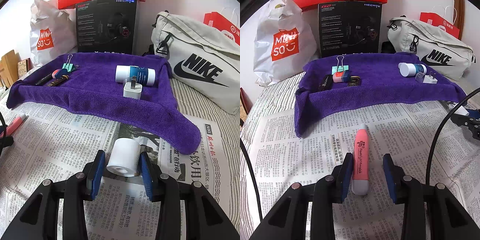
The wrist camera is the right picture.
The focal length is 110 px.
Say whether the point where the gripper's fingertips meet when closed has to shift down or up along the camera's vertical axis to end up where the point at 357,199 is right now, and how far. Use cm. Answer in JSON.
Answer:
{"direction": "down", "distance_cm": 3.2}

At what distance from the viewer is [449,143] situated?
12.9 centimetres

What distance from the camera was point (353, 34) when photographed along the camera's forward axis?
303 mm

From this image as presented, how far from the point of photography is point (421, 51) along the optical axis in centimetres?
29.7

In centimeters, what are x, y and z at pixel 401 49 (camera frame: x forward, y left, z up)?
(33.6, -14.4, 26.1)

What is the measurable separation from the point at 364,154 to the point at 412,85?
13.9cm

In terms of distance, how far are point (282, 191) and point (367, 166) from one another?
4.18 inches

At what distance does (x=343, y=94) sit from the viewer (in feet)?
0.519

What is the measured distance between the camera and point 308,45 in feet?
0.867

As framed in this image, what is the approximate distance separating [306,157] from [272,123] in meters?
0.108

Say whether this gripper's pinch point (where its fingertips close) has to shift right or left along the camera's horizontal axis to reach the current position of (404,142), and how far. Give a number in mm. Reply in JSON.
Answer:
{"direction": "right", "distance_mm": 48}

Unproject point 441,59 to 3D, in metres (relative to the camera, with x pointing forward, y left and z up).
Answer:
(0.283, -0.283, 0.226)

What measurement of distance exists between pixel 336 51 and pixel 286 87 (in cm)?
20.3

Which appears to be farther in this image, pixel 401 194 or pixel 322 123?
pixel 322 123

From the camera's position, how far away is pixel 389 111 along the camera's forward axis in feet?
0.583

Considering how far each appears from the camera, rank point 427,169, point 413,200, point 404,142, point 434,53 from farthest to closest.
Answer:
1. point 434,53
2. point 404,142
3. point 427,169
4. point 413,200

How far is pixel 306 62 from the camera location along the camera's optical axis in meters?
0.300

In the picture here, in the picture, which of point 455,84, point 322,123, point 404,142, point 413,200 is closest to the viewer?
point 413,200

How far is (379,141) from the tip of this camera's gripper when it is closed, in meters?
0.026

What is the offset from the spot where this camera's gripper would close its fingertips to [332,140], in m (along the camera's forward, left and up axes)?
(0.013, 0.044, 0.018)

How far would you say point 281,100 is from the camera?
215mm

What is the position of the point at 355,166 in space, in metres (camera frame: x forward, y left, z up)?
(0.105, 0.005, -0.046)

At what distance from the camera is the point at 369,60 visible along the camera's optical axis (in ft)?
1.019

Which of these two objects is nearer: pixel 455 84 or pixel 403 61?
pixel 455 84

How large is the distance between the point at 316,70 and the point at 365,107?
0.175 m

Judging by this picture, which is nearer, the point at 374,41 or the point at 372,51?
the point at 374,41

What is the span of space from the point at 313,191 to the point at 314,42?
1.288 feet
